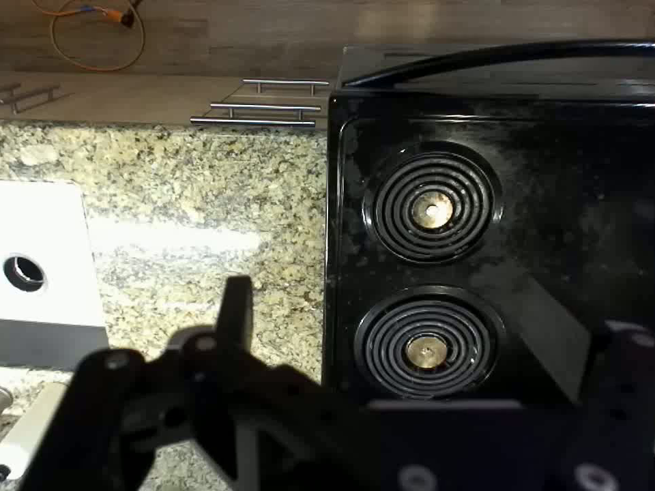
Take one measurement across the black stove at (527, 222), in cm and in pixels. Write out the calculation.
True size ≈ 52.1 cm
Endpoints: (523, 401), (531, 71)
Size in the image = √((531 − 523)² + (401 − 71)²) = 330 px
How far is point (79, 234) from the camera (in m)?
0.984
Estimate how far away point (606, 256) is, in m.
0.703
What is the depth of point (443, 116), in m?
0.640
